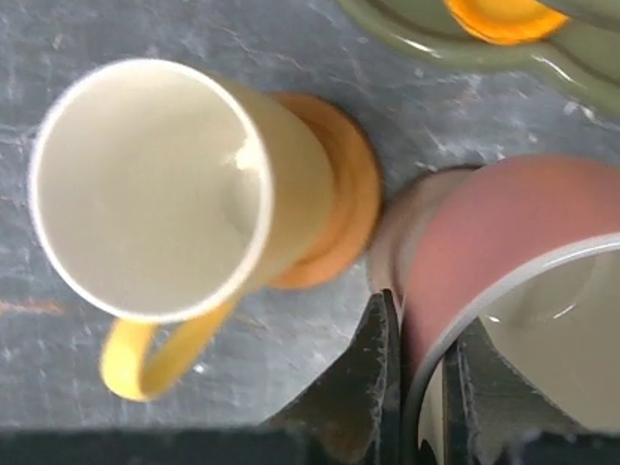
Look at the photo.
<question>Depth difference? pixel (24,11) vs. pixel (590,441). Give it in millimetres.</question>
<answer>It's 318 mm farther away.</answer>
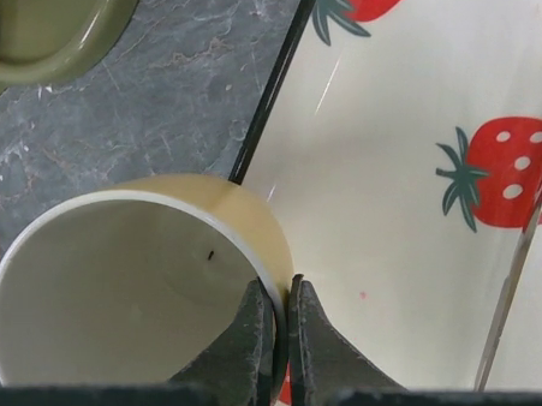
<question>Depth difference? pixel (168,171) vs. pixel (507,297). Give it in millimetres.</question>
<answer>It's 69 mm farther away.</answer>
